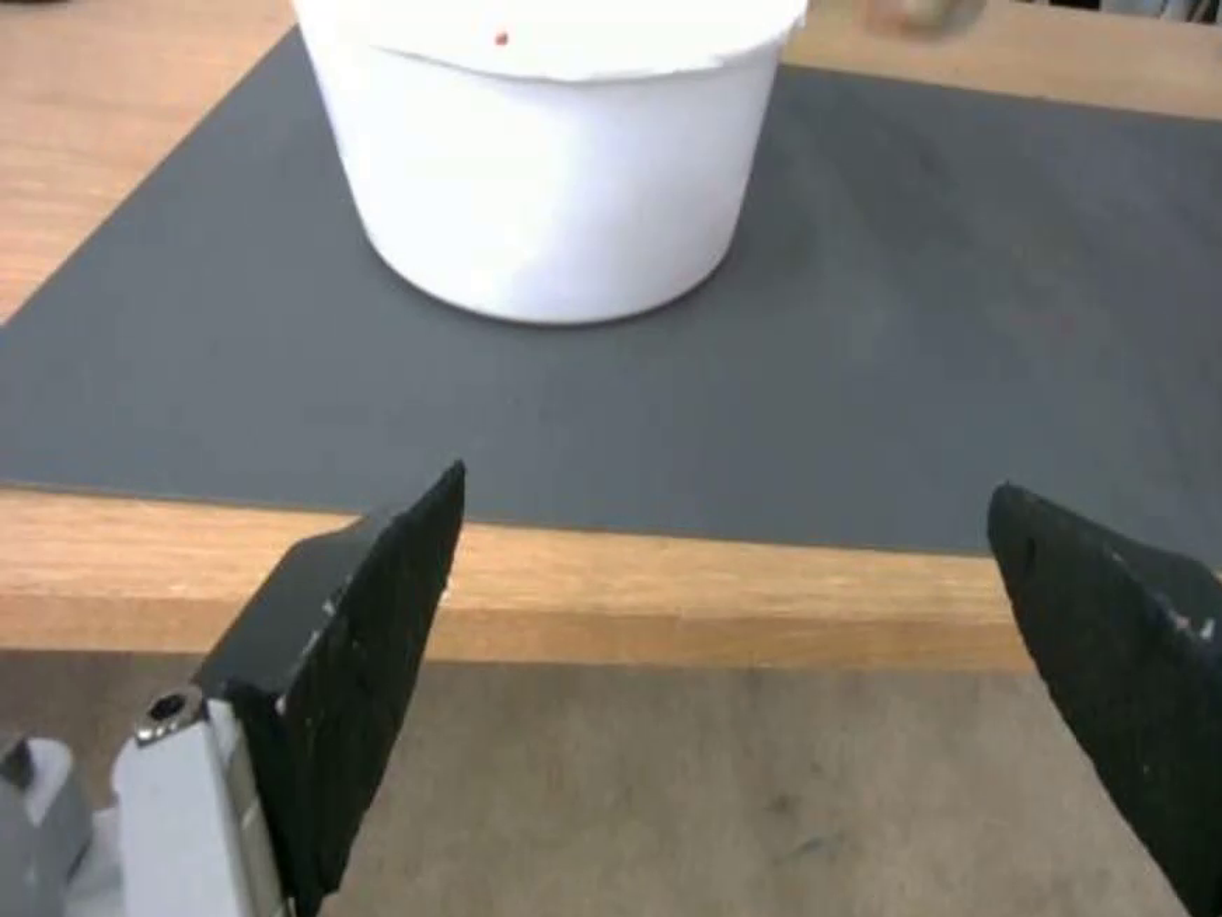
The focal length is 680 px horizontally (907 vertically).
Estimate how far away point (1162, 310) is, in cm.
36.0
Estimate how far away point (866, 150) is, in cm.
43.7
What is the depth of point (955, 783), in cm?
106.0
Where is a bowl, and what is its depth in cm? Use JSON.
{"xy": [548, 170], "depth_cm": 24.0}
